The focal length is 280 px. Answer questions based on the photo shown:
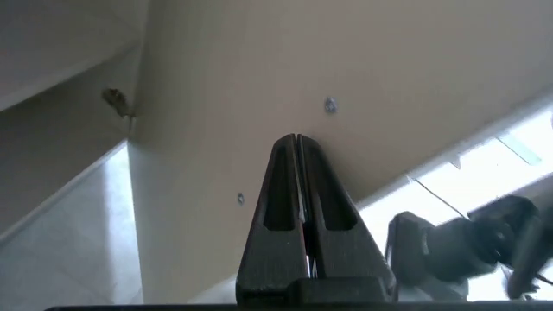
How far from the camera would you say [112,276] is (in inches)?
23.72

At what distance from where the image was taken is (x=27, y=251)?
0.538 meters

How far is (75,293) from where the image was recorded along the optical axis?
55.8cm

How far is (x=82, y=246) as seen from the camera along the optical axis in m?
0.590

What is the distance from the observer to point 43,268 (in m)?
0.542
